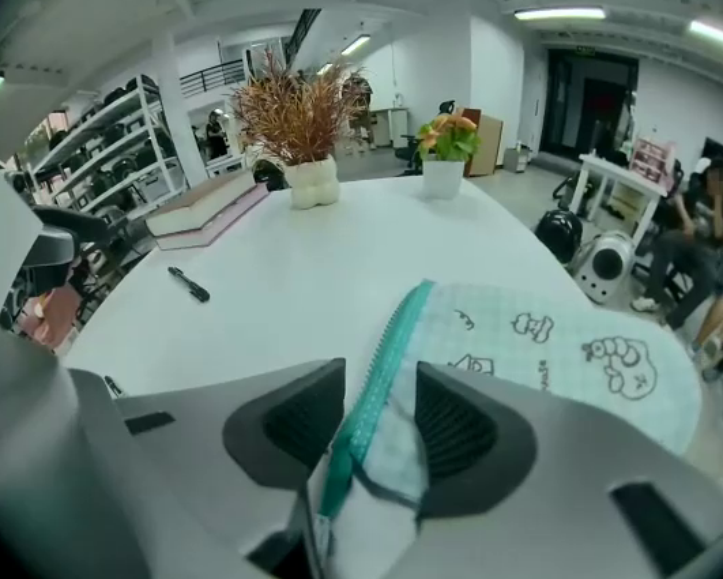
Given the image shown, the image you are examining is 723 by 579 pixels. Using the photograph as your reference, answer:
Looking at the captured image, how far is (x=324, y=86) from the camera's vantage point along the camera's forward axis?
20.6cm

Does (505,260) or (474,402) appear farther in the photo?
(505,260)

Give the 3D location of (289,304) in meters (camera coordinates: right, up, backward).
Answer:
(-0.068, -0.015, -0.190)

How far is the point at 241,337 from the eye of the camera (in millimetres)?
170

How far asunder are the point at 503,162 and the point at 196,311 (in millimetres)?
4100

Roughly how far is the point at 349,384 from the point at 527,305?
0.159 metres

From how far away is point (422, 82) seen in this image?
2.188m

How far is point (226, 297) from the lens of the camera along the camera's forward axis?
208mm

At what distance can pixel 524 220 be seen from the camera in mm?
1536

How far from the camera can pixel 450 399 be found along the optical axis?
0.080 m

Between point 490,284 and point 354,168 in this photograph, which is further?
point 354,168

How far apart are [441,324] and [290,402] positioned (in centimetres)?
12.0

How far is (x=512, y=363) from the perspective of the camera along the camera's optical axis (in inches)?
4.70

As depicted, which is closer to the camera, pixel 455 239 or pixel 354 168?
pixel 455 239

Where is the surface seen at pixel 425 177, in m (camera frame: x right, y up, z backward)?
(0.106, 0.186, -0.302)

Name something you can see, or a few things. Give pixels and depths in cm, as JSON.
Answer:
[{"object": "small flower pot", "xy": [443, 145], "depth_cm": 24.3}]

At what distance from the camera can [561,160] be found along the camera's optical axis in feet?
7.698

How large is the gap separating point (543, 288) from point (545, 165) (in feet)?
15.985
